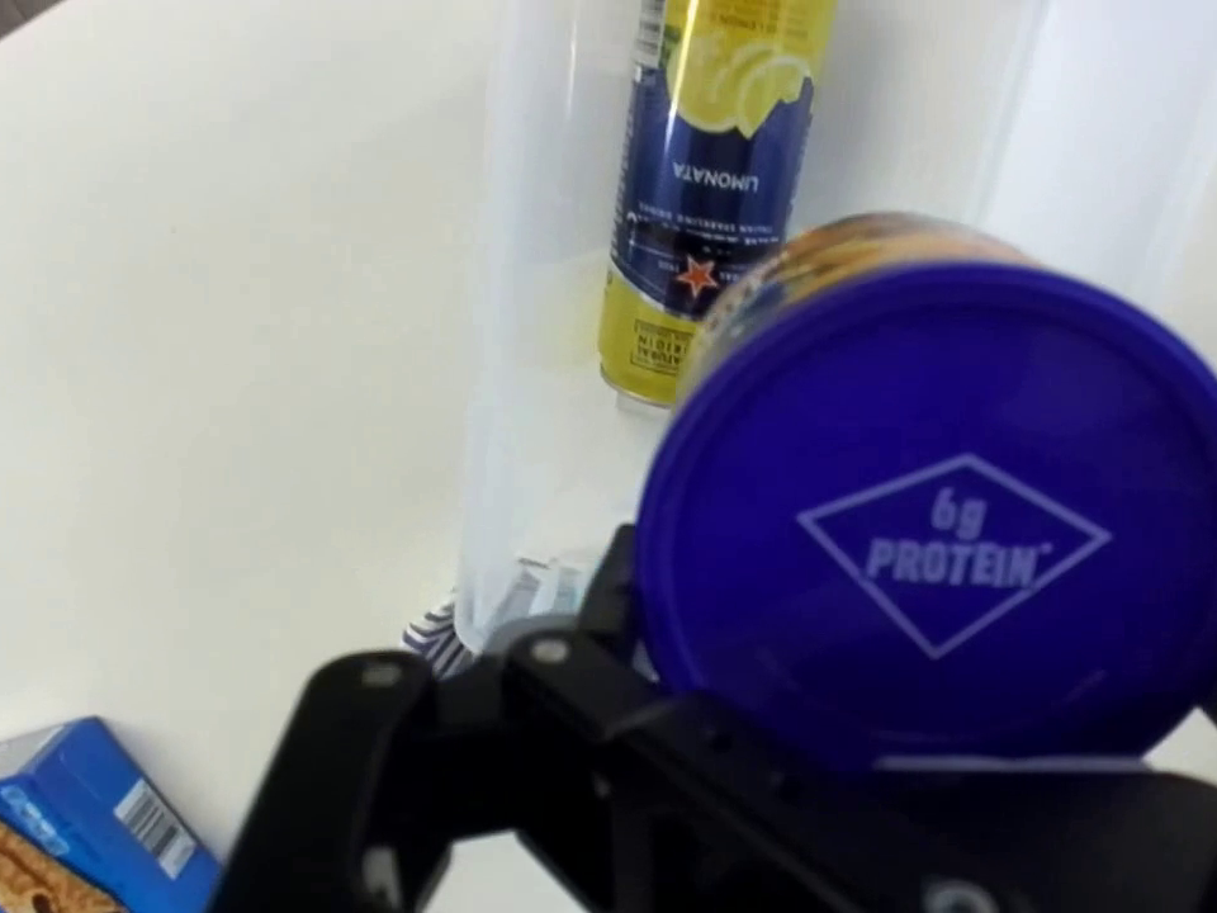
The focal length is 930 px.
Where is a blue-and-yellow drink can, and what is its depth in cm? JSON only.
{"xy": [730, 52], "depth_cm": 26.1}
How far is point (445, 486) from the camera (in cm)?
40.3
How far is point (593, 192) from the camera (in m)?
0.340
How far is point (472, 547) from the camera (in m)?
0.406
